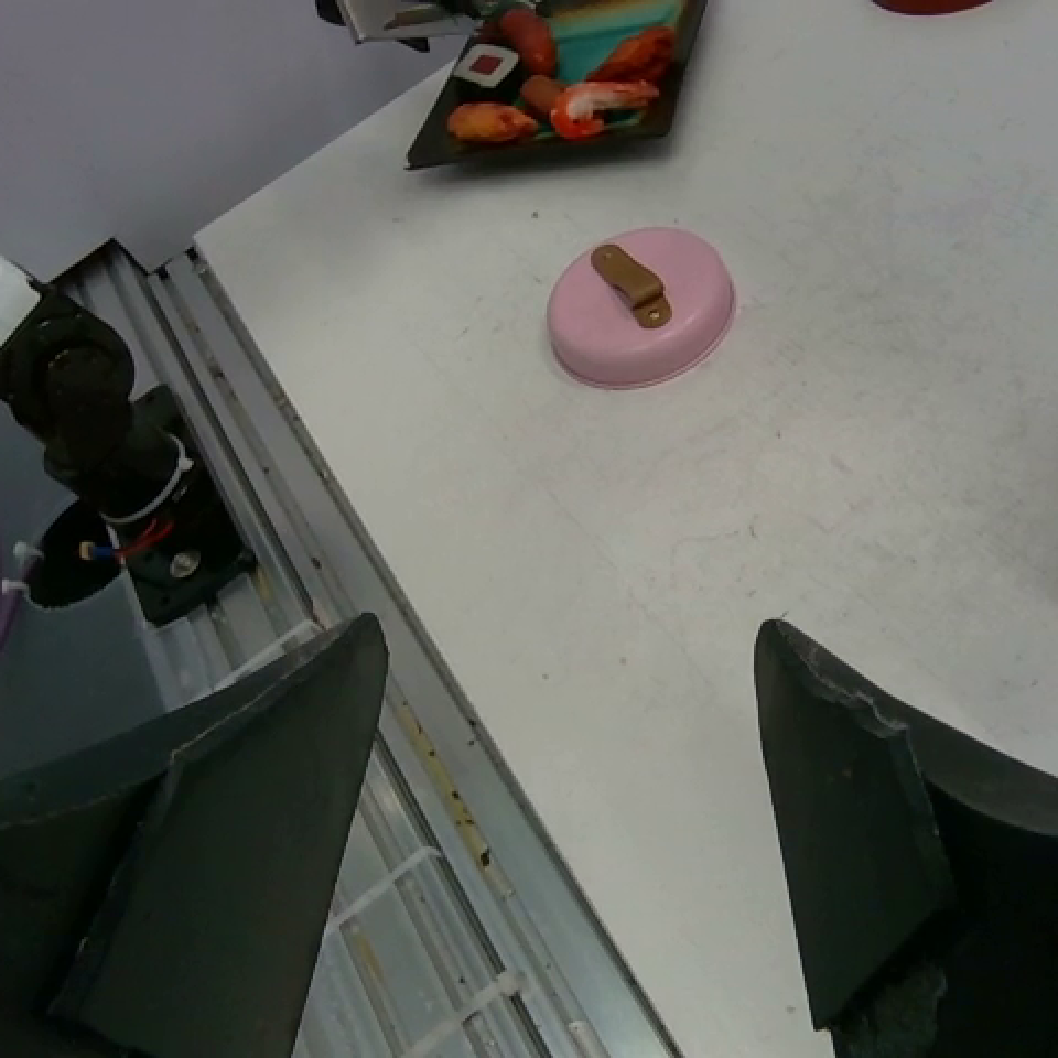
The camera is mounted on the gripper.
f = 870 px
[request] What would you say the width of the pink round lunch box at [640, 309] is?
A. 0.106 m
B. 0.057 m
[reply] A
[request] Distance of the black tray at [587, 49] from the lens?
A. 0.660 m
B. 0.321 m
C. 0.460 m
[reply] A
